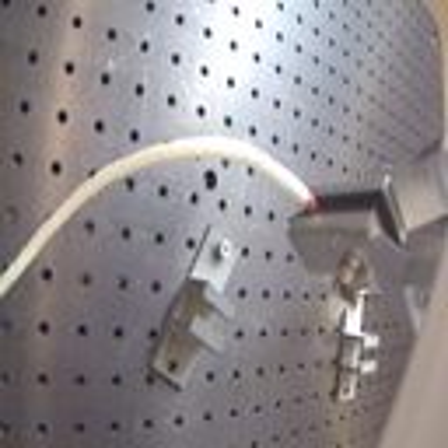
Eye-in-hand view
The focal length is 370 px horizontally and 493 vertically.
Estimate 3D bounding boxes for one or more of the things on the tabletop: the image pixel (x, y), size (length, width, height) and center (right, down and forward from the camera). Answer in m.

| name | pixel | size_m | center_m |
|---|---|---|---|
| metal bracket | [187, 330] | [0.087, 0.031, 0.028] | [-0.014, 0.045, 0.250] |

